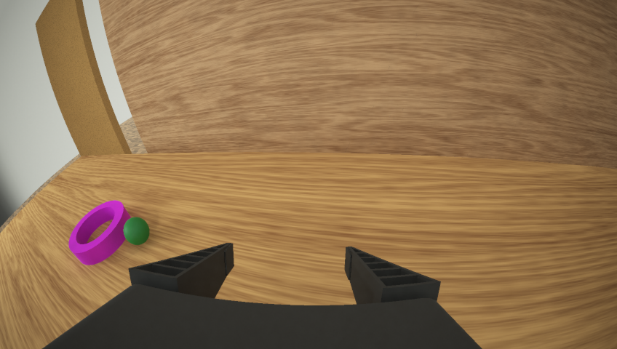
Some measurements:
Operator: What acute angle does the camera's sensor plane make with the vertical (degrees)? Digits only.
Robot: 34
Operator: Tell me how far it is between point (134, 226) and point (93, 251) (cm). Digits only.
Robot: 8
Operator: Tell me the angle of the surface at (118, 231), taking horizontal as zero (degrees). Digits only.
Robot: 90
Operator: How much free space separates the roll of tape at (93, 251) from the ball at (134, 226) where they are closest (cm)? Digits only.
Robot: 2
